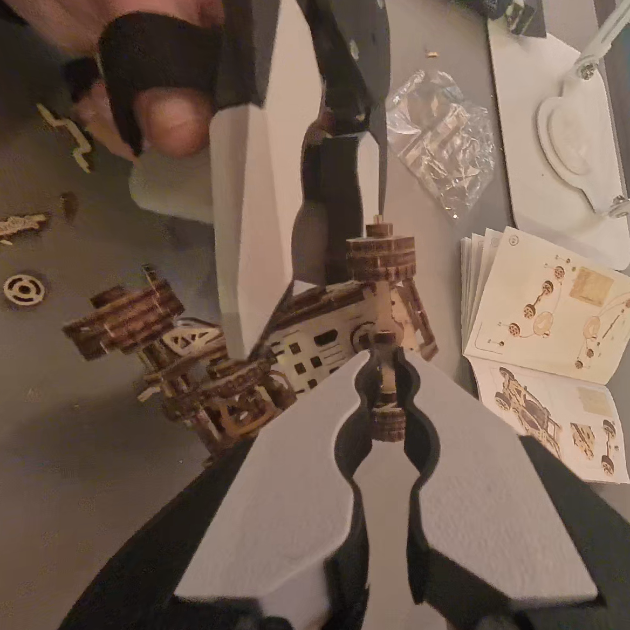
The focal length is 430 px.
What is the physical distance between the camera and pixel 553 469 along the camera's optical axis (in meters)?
0.075

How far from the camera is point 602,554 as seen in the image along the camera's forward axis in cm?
5.7

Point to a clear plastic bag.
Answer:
(443, 140)

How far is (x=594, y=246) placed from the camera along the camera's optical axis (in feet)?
1.251

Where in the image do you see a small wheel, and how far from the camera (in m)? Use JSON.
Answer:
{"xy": [386, 423], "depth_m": 0.135}

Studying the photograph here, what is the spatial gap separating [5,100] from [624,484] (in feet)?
1.534

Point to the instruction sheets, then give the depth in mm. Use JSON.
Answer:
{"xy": [555, 325], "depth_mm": 299}

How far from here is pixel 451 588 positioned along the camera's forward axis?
0.060 metres

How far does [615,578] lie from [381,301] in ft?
0.324

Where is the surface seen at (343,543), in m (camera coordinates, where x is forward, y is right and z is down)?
(0.065, 0.005, 0.037)

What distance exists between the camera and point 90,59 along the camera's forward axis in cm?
20.3

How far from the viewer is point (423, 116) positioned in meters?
0.330

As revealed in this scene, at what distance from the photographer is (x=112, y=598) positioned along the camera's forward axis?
0.204 ft

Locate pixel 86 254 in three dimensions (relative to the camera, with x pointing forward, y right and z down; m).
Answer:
(0.224, -0.098, -0.022)

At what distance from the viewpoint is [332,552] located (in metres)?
0.064

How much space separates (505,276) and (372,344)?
0.181 meters
